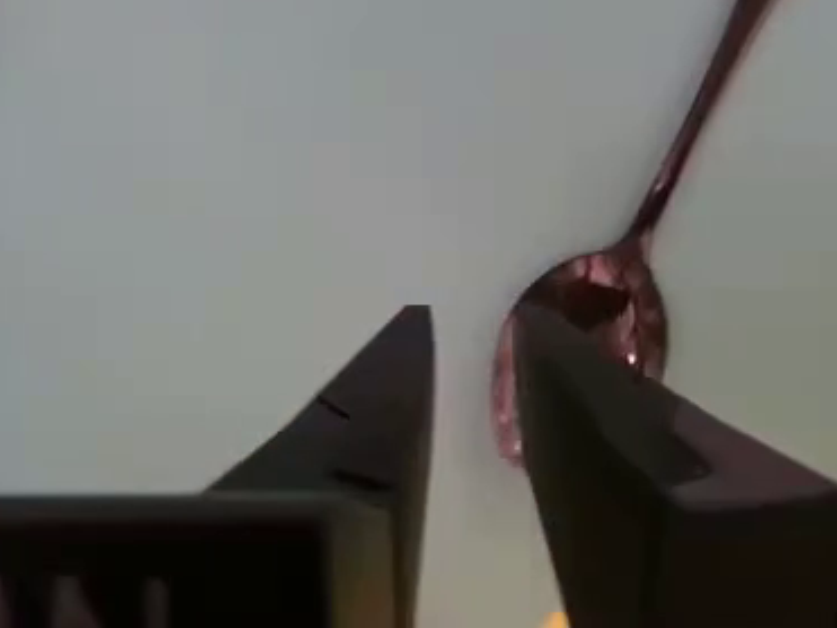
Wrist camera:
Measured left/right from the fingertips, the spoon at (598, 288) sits 1.4 in right.
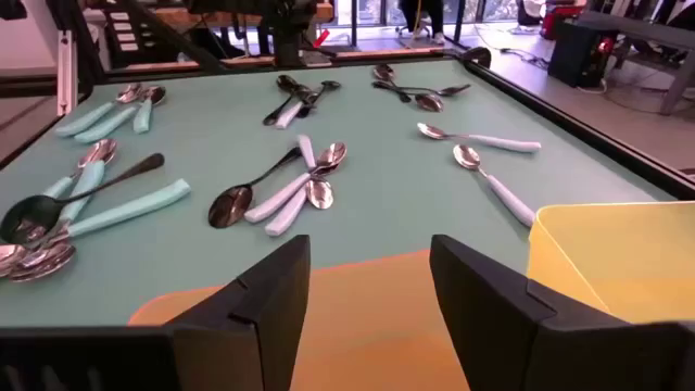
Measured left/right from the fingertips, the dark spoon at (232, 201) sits 4.5 in left.
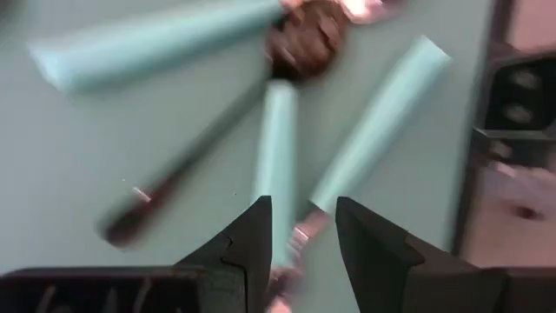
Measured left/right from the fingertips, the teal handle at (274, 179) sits 0.5 in left.
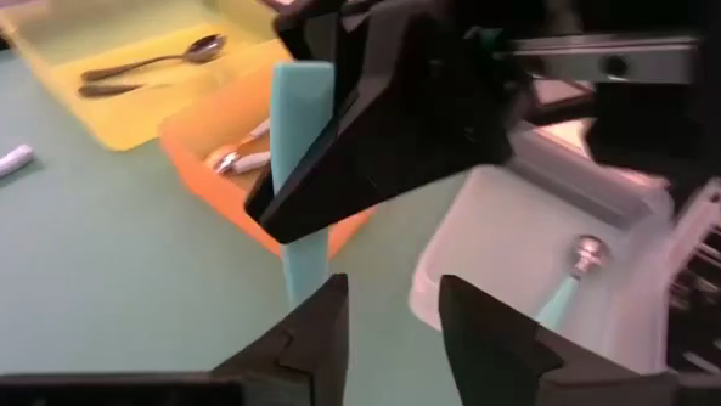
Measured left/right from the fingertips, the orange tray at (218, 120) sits 6.1 in left.
